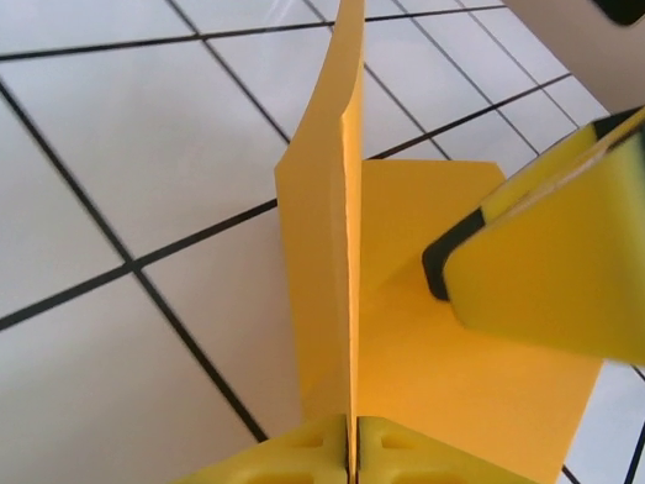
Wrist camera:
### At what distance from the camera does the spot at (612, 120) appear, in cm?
approx. 13.1 cm

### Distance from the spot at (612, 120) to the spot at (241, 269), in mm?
approx. 133 mm

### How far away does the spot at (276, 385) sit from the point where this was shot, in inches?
approx. 6.7 in

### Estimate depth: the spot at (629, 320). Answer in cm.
approx. 6.9 cm

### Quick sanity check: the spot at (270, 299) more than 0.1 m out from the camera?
yes

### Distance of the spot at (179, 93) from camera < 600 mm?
yes

